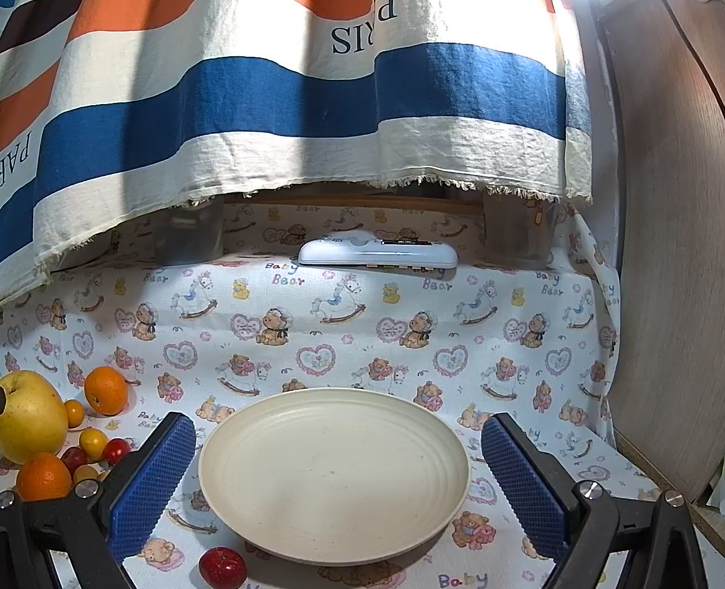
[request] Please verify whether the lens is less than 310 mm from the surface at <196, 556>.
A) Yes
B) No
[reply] A
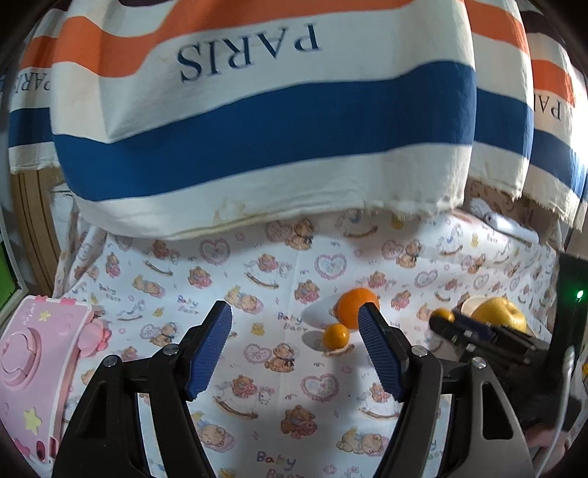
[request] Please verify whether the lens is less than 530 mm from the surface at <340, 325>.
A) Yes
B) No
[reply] A
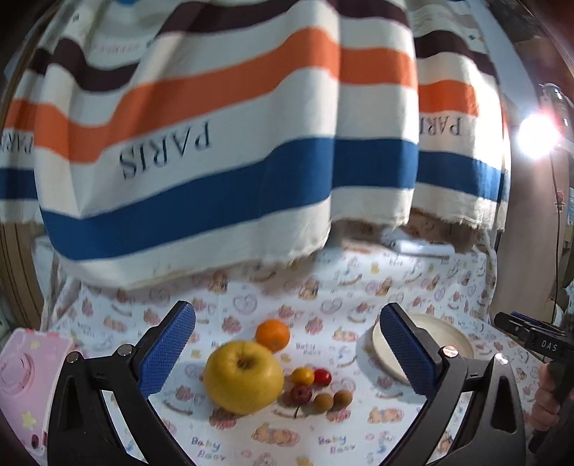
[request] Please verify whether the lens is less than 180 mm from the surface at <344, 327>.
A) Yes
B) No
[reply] B
